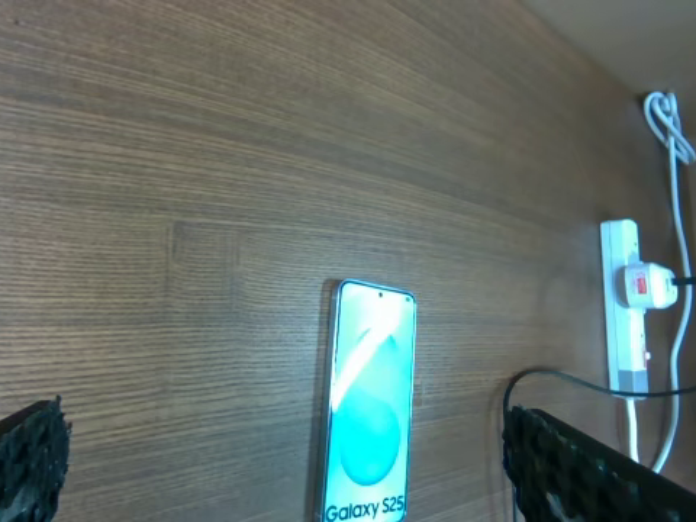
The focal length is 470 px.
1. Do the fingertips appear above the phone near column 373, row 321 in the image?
No.
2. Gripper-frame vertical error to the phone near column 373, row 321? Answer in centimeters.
It's 8.9 centimetres down.
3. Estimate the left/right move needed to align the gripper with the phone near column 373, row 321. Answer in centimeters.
It's 4.9 centimetres to the right.
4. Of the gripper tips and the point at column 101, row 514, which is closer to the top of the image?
The gripper tips are nearer the top of the image than the point at column 101, row 514.
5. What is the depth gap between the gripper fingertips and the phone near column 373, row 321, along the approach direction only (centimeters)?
Approx. 17.6 centimetres.
